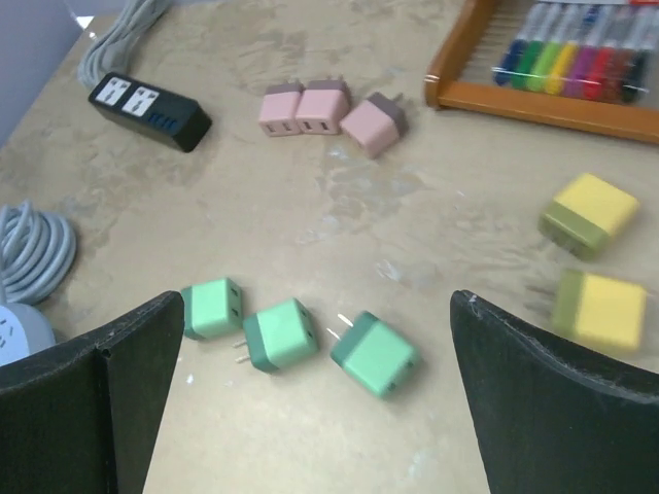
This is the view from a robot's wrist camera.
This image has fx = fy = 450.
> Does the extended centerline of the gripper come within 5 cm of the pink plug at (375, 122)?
nope
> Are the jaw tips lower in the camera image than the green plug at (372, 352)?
Nope.
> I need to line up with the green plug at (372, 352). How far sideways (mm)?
Roughly 35 mm right for the green plug at (372, 352).
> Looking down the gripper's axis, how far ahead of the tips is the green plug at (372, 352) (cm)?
5.1 cm in the pointing direction.
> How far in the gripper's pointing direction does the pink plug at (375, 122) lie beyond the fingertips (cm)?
Something like 24.2 cm.
